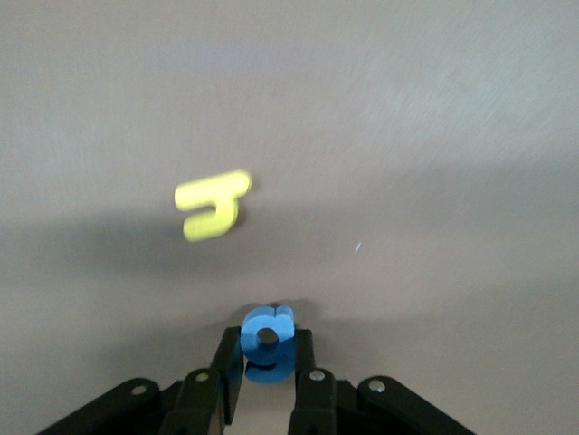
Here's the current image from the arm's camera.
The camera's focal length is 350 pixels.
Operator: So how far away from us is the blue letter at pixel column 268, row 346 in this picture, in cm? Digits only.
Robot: 15.3
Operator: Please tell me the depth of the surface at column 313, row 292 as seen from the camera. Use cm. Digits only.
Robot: 16.6
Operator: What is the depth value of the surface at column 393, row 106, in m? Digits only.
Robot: 0.153
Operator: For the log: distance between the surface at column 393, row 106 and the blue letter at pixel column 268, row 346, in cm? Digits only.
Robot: 11.9
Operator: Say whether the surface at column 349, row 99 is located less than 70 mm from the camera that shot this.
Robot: no
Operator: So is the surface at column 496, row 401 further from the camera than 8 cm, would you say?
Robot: yes
